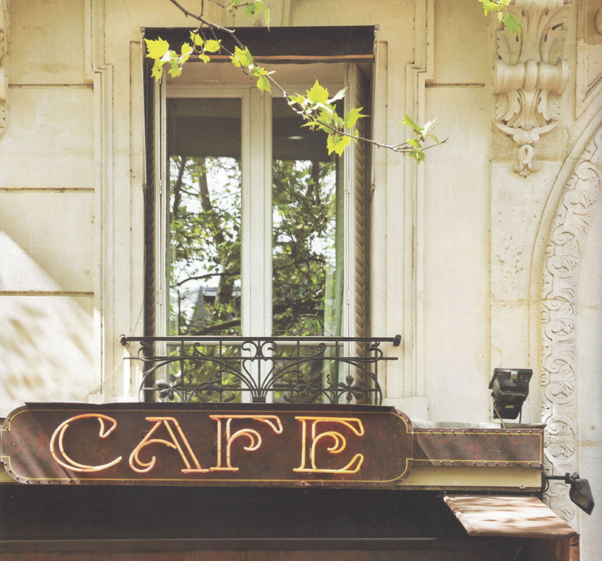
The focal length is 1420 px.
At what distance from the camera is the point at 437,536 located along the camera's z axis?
35.7 feet

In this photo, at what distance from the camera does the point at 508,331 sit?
1083 cm

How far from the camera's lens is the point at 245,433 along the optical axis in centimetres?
998

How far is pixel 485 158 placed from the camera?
1107cm

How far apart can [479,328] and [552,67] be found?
6.71ft

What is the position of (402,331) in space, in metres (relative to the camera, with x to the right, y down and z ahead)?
(0.78, 0.39, 10.86)

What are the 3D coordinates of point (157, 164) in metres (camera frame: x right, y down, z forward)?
(-1.15, -0.93, 11.33)

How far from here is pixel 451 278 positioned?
11.0 meters

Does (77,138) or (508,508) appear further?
(77,138)

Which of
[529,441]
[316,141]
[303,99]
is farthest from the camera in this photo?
[316,141]

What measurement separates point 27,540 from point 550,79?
17.3 feet

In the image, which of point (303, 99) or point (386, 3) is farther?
point (386, 3)

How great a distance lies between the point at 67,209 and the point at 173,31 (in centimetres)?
161

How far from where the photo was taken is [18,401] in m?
10.9

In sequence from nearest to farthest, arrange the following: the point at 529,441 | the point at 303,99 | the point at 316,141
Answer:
the point at 303,99
the point at 529,441
the point at 316,141

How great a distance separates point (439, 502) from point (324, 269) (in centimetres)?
207

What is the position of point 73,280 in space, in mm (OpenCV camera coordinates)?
(-1771, 2, 11039)

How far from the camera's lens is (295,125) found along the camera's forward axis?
1168cm

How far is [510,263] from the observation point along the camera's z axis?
10.9 meters

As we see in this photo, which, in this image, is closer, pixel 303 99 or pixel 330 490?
pixel 303 99

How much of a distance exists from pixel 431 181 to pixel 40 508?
4.01m

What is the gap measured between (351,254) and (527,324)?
1.48 m

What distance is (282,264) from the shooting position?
37.8 ft
